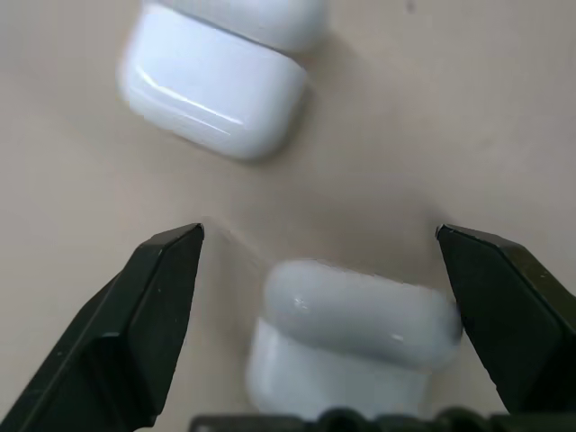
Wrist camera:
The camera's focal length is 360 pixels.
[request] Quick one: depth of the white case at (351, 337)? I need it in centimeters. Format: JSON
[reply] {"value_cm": 8}
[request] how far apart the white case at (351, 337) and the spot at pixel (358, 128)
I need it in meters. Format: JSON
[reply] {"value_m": 0.06}
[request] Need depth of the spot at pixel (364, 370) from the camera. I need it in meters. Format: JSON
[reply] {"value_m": 0.08}
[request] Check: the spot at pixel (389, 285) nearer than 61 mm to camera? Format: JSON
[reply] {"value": false}
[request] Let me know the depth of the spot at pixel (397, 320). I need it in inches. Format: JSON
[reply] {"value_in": 3}
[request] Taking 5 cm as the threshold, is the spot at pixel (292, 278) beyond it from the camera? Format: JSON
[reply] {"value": true}
